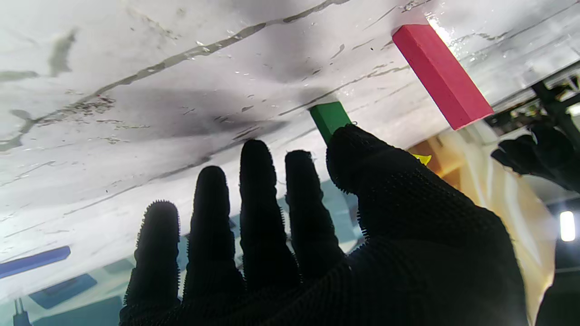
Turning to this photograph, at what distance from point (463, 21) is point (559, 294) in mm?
3499

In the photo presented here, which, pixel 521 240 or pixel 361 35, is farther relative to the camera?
pixel 521 240

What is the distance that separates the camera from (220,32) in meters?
0.061

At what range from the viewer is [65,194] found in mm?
103

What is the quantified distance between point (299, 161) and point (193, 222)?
0.059 m

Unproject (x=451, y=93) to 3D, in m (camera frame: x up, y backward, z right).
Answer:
(0.024, -0.083, 0.057)

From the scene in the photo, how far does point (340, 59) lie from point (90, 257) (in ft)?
0.998

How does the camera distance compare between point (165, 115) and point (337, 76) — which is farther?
point (337, 76)

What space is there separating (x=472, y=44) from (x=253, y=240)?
16.7cm

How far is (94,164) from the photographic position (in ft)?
0.298

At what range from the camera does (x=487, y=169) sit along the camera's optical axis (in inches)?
62.23

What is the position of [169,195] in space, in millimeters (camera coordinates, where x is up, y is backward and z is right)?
(-22, -167, -76)

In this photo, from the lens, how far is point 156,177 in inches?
5.01

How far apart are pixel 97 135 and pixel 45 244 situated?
13.1cm

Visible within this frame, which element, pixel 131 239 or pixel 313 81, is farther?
pixel 131 239

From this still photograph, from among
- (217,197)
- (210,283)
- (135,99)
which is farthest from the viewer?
(217,197)

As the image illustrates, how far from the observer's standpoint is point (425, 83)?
0.294 feet

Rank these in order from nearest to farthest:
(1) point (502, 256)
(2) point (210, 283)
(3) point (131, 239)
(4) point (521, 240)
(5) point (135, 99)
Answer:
1. (1) point (502, 256)
2. (5) point (135, 99)
3. (2) point (210, 283)
4. (3) point (131, 239)
5. (4) point (521, 240)

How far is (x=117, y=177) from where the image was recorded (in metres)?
0.109

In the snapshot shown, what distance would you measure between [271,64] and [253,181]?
0.058 m

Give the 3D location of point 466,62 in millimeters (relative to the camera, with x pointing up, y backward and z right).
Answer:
(71, -174, 130)

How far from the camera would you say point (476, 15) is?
0.112 metres

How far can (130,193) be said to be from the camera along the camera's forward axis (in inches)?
5.23
